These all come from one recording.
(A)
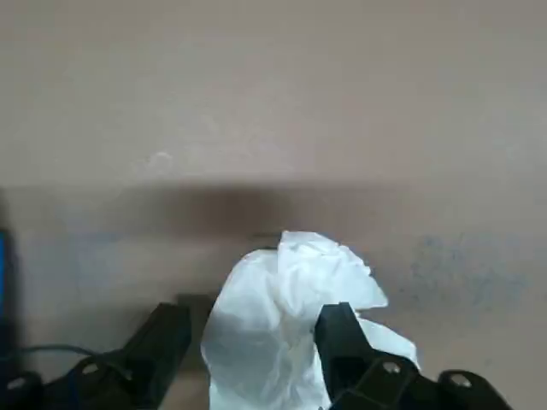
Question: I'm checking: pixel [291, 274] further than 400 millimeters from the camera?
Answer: No.

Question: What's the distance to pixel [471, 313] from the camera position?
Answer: 198 millimeters.

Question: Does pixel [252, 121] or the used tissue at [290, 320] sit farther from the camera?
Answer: Pixel [252, 121].

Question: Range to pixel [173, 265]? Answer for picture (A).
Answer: 175 millimeters.

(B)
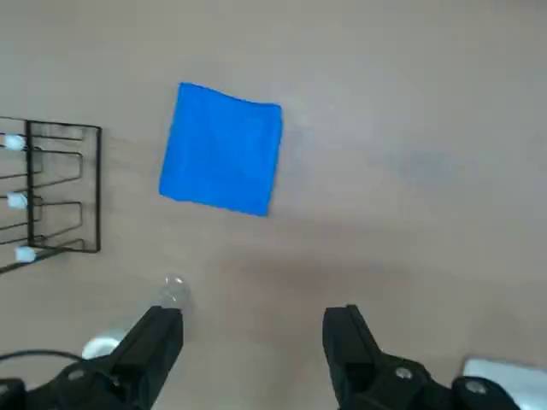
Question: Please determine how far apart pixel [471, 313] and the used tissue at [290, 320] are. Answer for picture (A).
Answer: 127 millimeters.

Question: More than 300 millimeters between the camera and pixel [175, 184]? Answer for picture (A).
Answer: No.

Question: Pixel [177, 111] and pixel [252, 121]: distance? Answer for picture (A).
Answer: 39 millimeters.

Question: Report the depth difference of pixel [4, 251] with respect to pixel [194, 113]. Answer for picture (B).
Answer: 81 millimeters.

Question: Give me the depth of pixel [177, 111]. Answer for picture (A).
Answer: 169 millimeters.

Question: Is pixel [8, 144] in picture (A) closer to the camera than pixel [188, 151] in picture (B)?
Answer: Yes.

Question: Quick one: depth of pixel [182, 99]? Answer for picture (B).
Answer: 532 millimeters.

